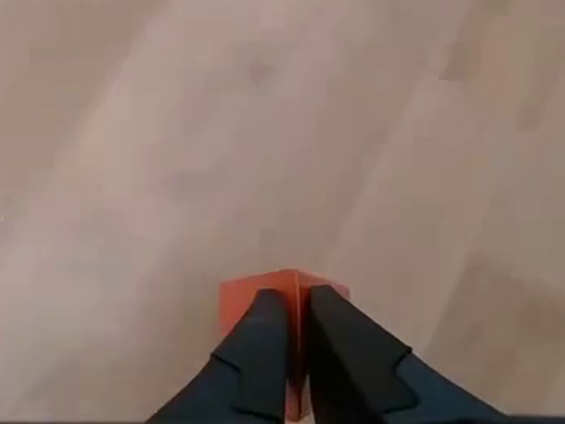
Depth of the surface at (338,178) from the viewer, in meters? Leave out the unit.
0.181
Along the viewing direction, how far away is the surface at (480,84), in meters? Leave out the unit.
0.199
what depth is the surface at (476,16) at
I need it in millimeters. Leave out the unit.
203
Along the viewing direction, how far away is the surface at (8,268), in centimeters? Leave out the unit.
15.3
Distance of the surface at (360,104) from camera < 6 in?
no
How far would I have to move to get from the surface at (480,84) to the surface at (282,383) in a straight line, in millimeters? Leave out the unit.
165
